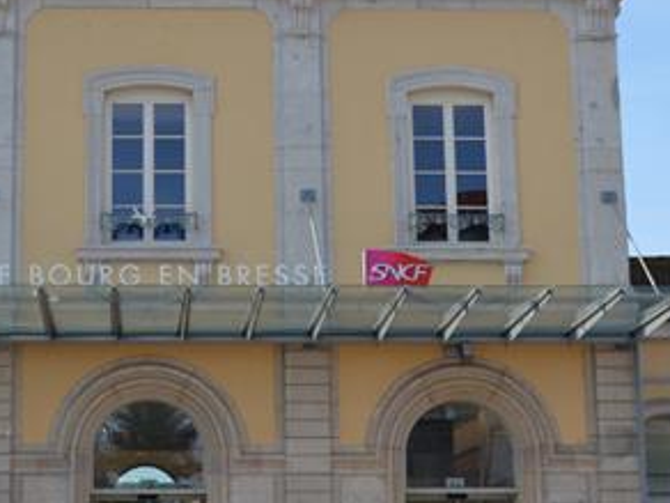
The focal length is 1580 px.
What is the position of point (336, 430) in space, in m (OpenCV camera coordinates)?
(0.01, 1.77, 15.78)

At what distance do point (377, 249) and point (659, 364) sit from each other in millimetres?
4181

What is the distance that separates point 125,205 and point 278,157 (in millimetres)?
1640

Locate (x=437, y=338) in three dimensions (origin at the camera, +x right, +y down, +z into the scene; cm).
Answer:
(100, 86, 1589)

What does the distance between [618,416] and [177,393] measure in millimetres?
4407

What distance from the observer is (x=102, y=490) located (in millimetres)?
15599

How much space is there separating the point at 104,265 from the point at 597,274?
4980mm

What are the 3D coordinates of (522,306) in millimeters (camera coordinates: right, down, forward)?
(1739, 518, 15146)

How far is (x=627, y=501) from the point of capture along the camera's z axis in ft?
52.8

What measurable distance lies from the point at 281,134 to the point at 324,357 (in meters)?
2.32

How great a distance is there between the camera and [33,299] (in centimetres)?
1443

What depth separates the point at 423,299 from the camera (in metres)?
14.9

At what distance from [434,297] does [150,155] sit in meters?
3.42

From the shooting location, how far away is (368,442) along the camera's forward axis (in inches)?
622

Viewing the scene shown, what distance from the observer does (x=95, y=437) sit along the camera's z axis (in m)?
15.6

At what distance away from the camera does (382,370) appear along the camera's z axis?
1598 cm

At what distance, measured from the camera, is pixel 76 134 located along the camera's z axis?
16.0m

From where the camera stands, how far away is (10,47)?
16065 millimetres
